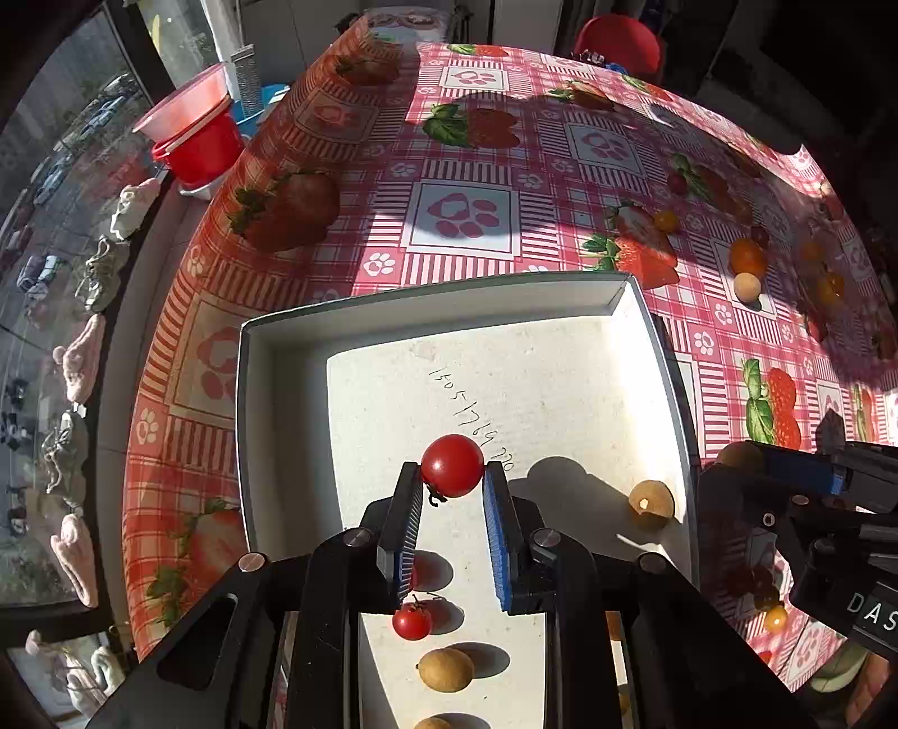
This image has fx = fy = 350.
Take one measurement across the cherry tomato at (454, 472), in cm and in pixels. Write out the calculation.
True size ≈ 2.2 cm
Endpoints: (442, 436), (462, 496)
Size in pixels = sqrt((462 - 442)^2 + (496 - 436)^2) = 63 px
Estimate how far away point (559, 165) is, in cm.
23.6
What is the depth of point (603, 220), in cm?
22.0
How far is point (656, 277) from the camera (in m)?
0.206
